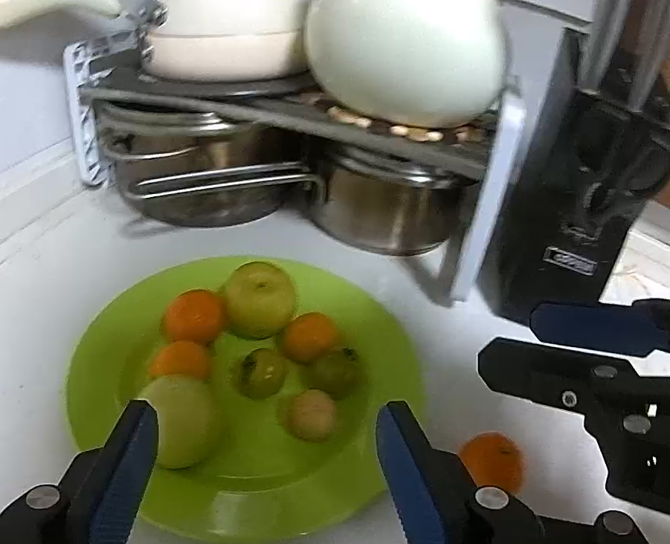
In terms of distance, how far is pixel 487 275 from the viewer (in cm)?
41.2

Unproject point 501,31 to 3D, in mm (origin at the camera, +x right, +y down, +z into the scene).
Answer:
(121, -166, 274)

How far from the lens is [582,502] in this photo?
0.236m

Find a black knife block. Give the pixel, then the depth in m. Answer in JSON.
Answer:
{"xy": [585, 205], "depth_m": 0.297}

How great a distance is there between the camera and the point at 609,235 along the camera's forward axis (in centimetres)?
30.4

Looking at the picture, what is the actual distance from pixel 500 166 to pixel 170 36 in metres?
0.278

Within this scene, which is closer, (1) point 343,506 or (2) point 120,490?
(2) point 120,490

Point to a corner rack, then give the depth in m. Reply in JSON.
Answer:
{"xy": [295, 116], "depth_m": 0.319}

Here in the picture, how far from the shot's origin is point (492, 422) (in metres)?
0.282

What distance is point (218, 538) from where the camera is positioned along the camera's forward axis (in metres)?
0.182

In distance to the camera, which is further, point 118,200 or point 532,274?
point 118,200

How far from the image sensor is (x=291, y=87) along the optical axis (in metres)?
0.350

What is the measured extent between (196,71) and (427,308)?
270 mm

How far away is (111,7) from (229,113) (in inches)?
5.93

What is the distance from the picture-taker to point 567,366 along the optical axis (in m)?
0.123

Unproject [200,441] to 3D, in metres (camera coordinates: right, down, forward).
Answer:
(-0.066, 0.085, 0.212)

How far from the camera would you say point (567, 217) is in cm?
31.1

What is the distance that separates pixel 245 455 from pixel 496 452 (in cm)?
13.9

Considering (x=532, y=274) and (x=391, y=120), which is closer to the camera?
(x=391, y=120)

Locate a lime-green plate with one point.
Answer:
[377, 480]
